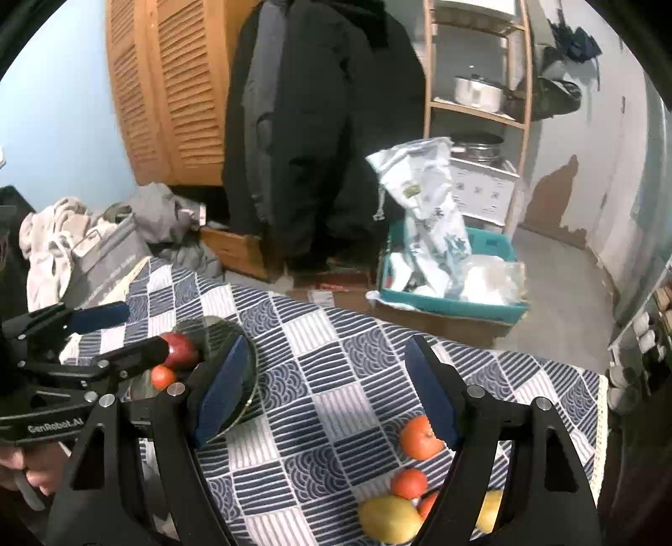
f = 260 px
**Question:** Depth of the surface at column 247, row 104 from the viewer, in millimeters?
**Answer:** 501 mm

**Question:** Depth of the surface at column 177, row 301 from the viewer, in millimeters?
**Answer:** 508 mm

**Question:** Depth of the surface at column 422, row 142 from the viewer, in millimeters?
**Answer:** 475 mm

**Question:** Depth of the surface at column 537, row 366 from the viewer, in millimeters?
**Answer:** 311 mm

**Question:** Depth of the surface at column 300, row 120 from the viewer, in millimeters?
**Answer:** 471 mm

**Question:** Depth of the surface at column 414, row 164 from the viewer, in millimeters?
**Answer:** 489 mm

